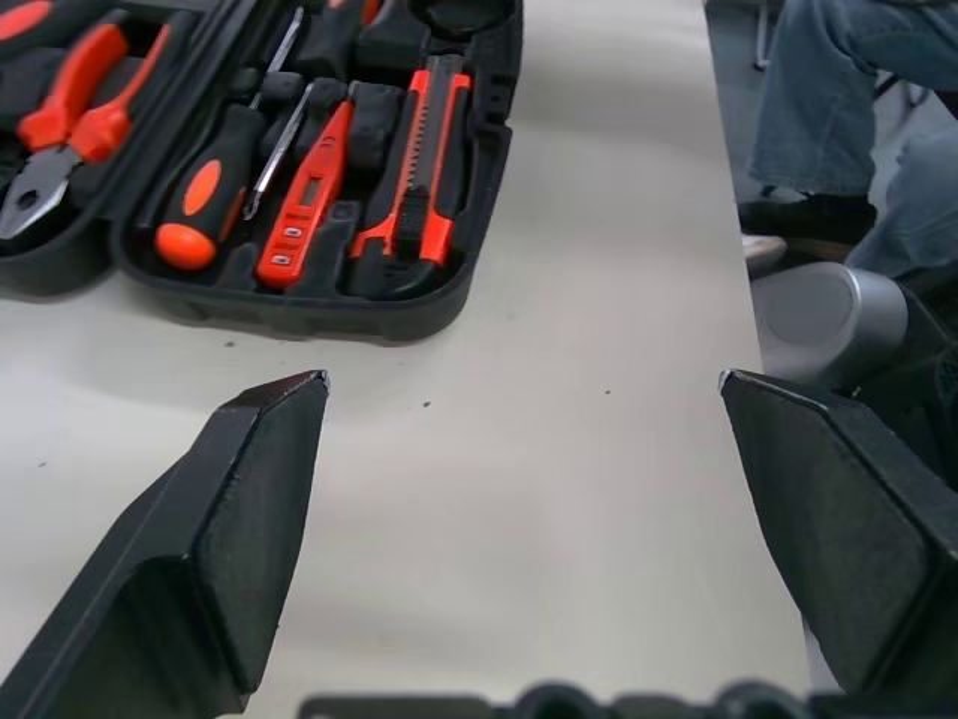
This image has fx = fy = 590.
[INFO] breadth of the slim orange screwdriver: 0.7 inches
[INFO] the slim orange screwdriver observed depth: 9.3 inches
